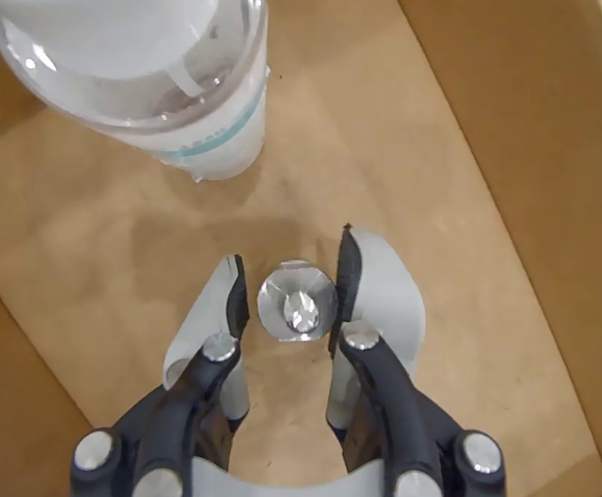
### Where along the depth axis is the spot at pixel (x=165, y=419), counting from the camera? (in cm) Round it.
The distance between the lens and the spot at pixel (x=165, y=419) is 7 centimetres.

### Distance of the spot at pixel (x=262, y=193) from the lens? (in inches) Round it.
In this image, the depth of the spot at pixel (x=262, y=193) is roughly 6 inches.

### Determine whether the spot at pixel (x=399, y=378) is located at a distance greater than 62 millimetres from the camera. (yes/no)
yes

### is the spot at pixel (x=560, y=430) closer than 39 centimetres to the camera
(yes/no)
yes

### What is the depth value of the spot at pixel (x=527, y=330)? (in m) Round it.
The depth of the spot at pixel (x=527, y=330) is 0.16 metres.

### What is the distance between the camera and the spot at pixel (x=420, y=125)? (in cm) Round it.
Seen from the camera, the spot at pixel (x=420, y=125) lies at a depth of 14 centimetres.

